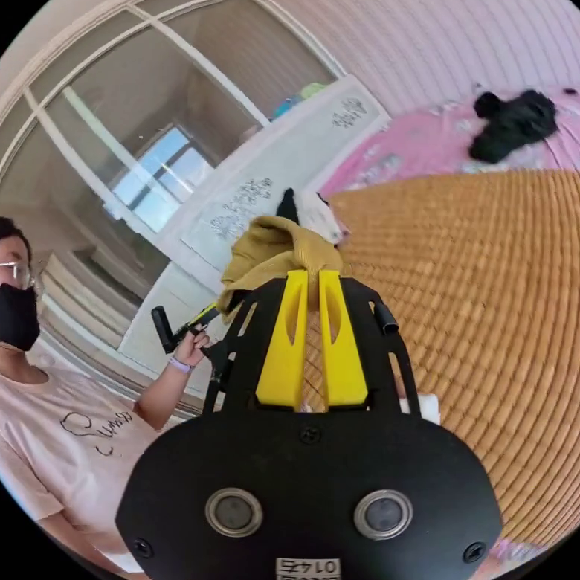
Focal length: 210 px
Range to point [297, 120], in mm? 1027mm.
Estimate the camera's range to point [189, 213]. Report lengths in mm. 1004mm, roughly.
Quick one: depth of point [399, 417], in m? Close to 0.047m.
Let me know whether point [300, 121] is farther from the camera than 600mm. yep
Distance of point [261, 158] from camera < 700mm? nope
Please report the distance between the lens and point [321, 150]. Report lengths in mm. The depth is 1127mm.
